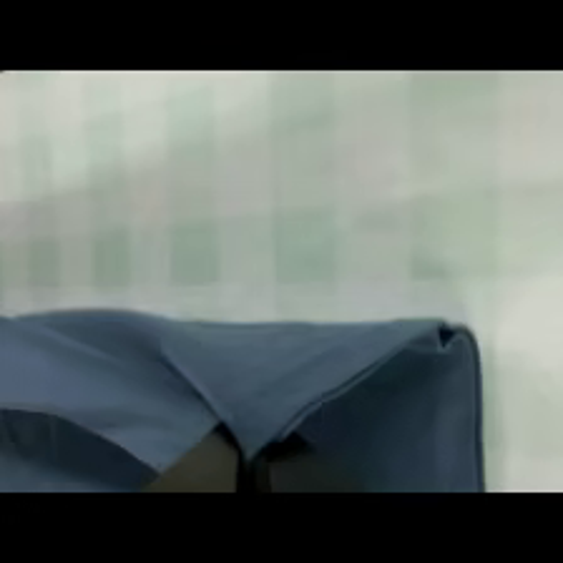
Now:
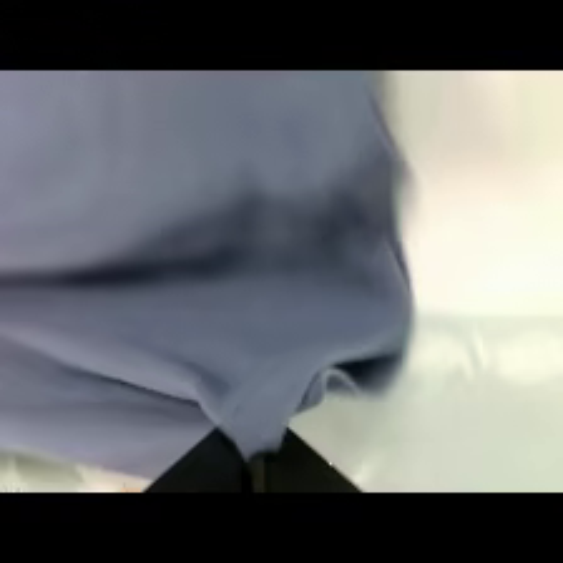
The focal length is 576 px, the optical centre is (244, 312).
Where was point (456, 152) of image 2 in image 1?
out of view
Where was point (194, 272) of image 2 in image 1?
out of view
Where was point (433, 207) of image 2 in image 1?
out of view
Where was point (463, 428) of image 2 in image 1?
out of view
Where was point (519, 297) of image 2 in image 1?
out of view
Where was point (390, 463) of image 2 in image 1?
out of view
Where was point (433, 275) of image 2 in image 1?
out of view
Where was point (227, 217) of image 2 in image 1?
out of view
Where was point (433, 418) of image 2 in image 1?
out of view
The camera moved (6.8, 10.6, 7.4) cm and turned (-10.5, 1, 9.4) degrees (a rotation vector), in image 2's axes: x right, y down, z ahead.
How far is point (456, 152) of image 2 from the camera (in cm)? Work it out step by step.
Match in image 1: out of view, so can't triangulate
Depth ≈ 19.3 cm
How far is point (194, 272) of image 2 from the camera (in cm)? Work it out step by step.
Match in image 1: out of view, so can't triangulate
Depth ≈ 25.4 cm
